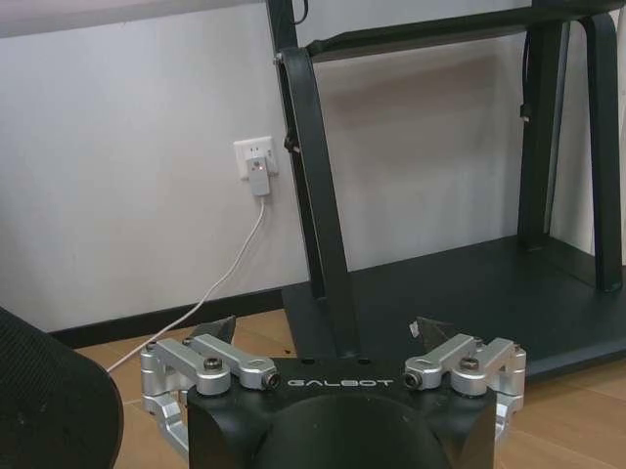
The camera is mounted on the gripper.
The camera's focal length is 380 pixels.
The spot at pixel (199, 157) — depth?
(1) 85.3cm
(2) 43.8cm
1
What's the camera's distance to the wall outlet near (253, 149)?
(1) 85.5cm
(2) 50.3cm
1
Could you estimate how far the spot at pixel (232, 90) is from the camera?
(1) 81.4cm
(2) 39.8cm
(3) 9.5cm
(4) 19.5cm
1
How far does the spot at pixel (389, 226) lie from the point of view of this shot?
(1) 217.7cm
(2) 145.8cm
(3) 97.6cm
3
How much farther away does the spot at pixel (396, 174) sit than the spot at pixel (96, 30)?
(1) 41.2cm
(2) 19.1cm
(3) 8.9cm
2
Tell me if the spot at pixel (129, 348) is nearer to the camera than 140cm.
(1) No
(2) Yes
2
what is distance of the spot at pixel (349, 160) to the camera
(1) 90.2cm
(2) 54.2cm
1
